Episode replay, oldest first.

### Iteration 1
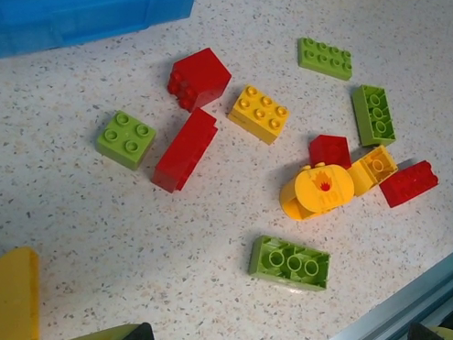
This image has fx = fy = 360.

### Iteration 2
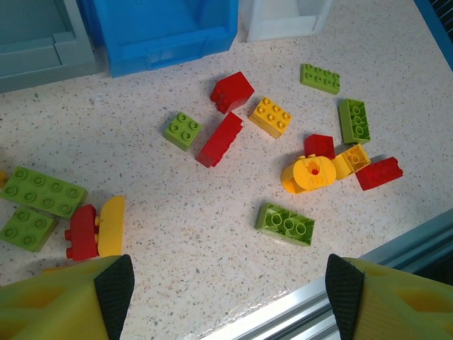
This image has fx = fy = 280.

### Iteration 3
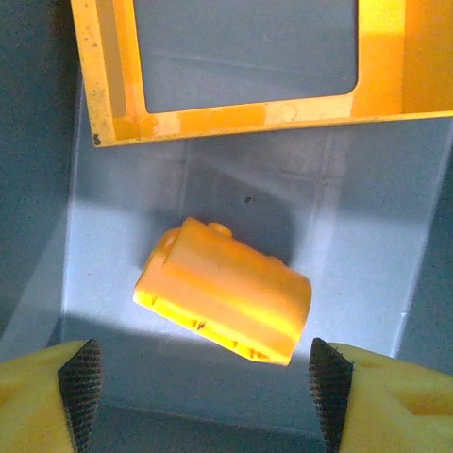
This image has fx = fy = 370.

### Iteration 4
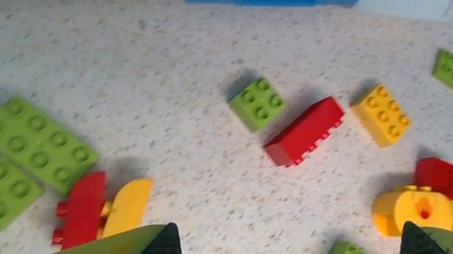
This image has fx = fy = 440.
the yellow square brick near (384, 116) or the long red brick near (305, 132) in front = long red brick
